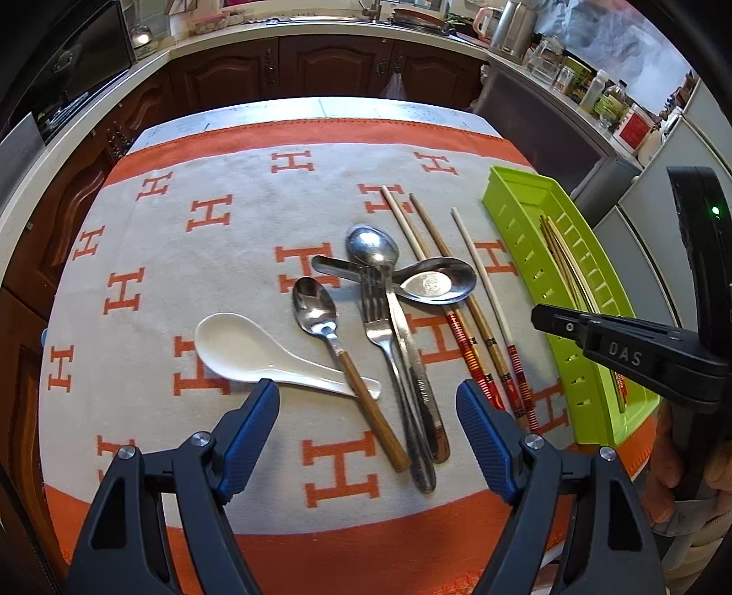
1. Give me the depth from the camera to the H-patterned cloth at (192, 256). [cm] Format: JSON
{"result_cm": 20.9}
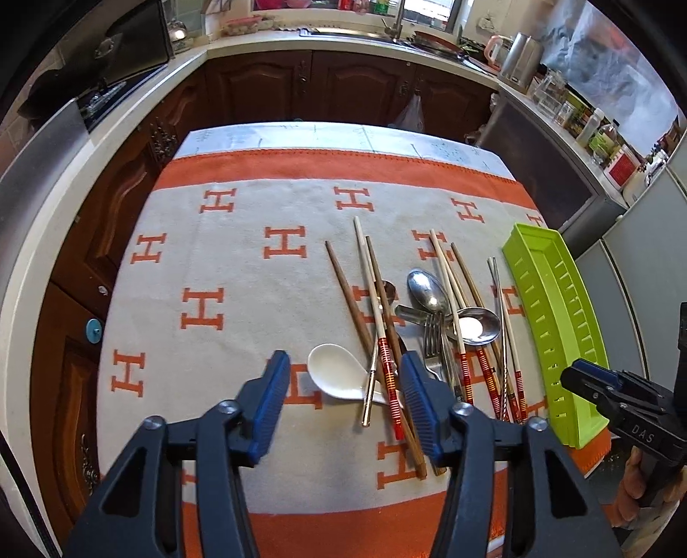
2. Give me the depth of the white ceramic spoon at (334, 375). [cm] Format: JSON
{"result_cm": 20.9}
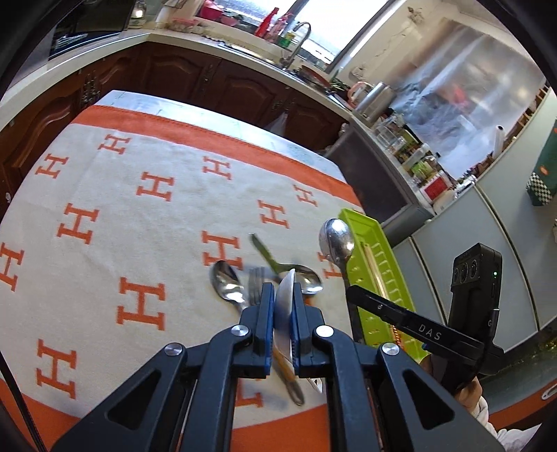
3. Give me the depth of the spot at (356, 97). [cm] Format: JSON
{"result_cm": 112.1}
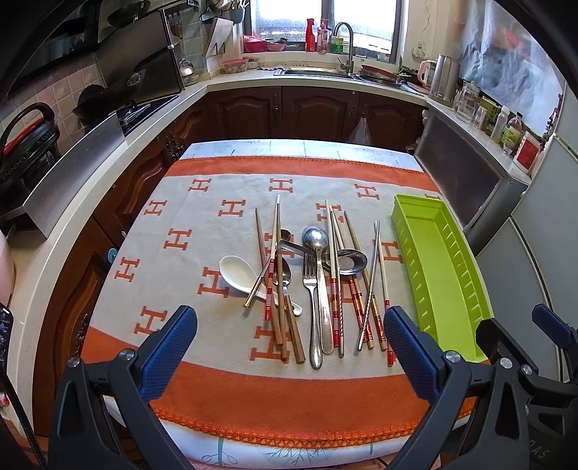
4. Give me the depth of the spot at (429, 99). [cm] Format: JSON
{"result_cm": 80.4}
